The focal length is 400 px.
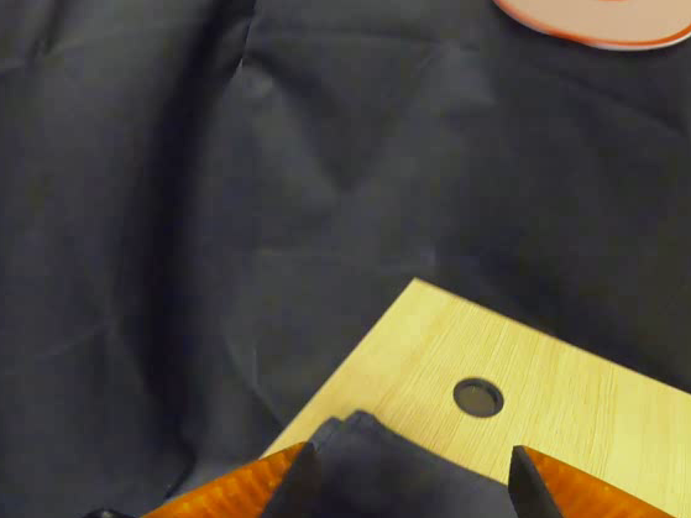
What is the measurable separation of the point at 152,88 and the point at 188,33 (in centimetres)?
9.9

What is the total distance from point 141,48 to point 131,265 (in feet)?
1.064

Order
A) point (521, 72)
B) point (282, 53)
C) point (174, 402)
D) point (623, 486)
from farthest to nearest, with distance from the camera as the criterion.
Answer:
point (174, 402) → point (282, 53) → point (521, 72) → point (623, 486)

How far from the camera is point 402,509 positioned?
0.273 m

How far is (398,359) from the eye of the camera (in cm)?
41.9

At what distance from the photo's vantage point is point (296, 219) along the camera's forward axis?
62.0 centimetres

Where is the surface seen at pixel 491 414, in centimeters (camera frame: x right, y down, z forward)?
(14.5, 18.1, 35.5)

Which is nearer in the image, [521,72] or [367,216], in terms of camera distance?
[521,72]

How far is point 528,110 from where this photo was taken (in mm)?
391

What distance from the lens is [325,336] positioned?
683 millimetres

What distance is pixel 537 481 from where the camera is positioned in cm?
10.0

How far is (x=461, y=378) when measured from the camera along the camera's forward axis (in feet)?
1.298

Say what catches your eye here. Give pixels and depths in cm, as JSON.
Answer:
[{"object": "table", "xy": [680, 446], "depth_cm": 29.0}]

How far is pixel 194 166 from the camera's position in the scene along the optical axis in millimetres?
532

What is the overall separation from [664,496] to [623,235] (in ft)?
1.142

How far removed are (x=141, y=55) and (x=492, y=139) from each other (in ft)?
1.546

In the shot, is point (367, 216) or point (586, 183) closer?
point (586, 183)

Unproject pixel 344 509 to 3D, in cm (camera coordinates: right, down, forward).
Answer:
(-1.2, 24.0, 27.5)
